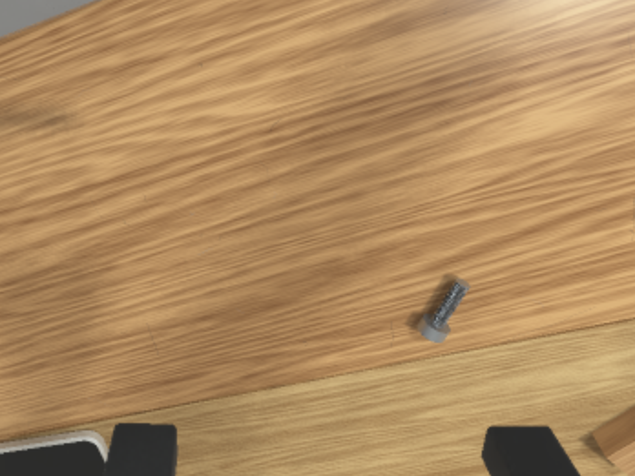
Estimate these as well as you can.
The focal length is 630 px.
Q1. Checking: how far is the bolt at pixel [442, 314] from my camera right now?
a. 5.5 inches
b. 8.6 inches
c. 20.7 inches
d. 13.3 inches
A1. d

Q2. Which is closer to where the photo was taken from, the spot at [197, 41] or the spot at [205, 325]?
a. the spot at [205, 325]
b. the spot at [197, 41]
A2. b

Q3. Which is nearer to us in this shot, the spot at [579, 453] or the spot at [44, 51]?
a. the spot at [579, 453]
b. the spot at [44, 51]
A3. b

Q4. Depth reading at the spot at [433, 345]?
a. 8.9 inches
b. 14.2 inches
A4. b

